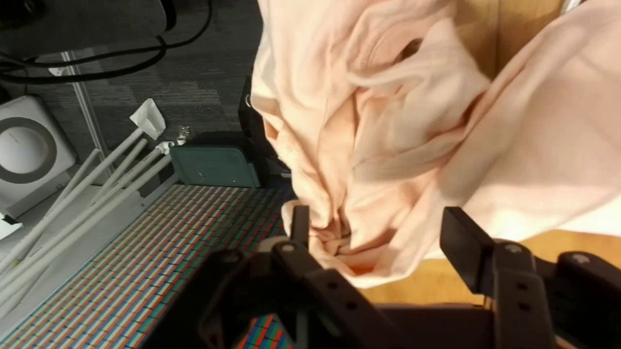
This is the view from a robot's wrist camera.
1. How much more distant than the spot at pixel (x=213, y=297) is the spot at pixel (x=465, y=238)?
42 mm.
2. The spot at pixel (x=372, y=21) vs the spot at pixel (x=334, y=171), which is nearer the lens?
The spot at pixel (x=372, y=21).
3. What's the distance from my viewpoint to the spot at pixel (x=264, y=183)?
1421 mm.
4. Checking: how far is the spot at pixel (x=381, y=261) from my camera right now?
222 mm.
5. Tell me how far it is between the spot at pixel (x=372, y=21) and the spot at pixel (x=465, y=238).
122 mm.
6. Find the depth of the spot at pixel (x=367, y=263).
227 mm.
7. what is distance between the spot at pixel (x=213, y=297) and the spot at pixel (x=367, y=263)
143 mm.
